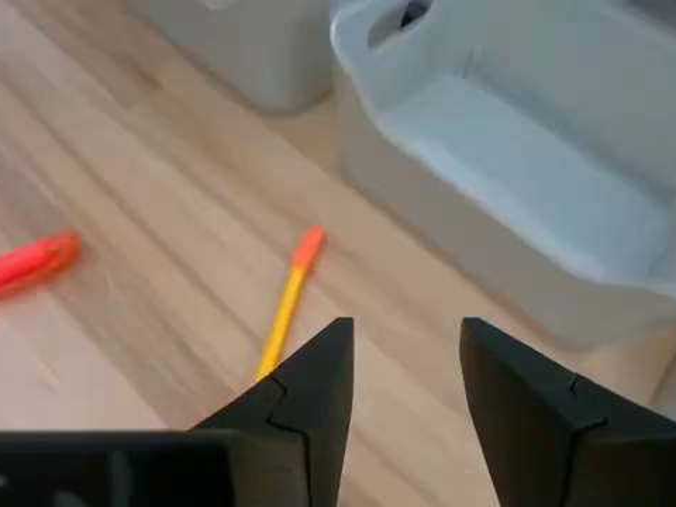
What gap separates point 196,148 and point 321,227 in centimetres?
8.8

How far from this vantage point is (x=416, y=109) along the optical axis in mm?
288

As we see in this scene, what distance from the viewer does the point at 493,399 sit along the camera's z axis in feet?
0.275

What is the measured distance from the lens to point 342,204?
25.3 centimetres

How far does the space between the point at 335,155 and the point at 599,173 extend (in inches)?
6.42

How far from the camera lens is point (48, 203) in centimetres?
24.2

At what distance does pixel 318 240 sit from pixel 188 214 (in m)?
0.071

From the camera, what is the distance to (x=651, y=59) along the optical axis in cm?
22.4

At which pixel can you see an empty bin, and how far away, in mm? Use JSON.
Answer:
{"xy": [586, 183], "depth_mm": 266}

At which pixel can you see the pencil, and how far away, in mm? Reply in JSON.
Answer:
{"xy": [288, 306], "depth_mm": 215}

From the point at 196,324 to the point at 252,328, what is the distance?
1.02 inches

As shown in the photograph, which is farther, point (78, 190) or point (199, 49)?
point (199, 49)

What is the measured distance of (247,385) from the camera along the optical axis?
20.3 centimetres

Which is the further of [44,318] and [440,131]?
[440,131]

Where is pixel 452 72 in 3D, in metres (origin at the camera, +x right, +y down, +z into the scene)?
(0.078, -0.123, 0.304)

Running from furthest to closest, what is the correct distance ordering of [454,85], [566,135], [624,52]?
[454,85] → [566,135] → [624,52]

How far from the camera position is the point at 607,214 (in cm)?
25.6

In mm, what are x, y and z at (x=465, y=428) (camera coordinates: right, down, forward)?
(57, 78, 198)

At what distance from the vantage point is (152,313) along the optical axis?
0.217m
